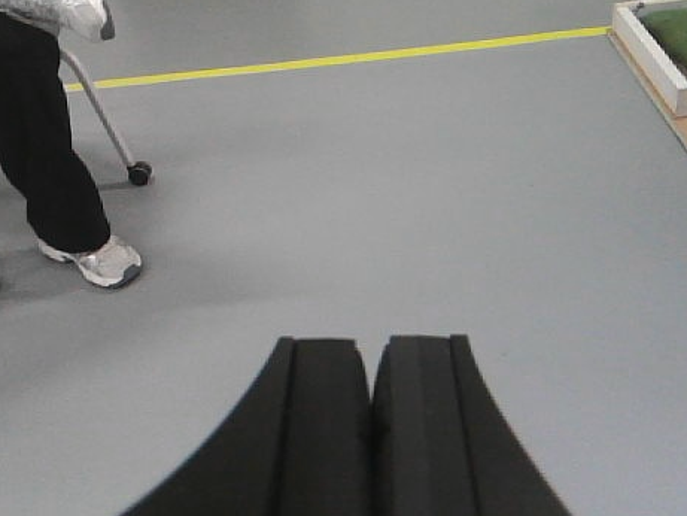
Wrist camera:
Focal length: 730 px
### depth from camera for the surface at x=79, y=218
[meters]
1.52 meters

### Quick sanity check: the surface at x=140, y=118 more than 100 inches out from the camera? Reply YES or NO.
NO

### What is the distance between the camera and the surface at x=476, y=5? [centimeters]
248 centimeters

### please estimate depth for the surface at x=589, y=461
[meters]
1.11 meters

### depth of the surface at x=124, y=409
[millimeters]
1321 millimeters

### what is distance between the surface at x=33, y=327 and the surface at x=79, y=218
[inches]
9 inches

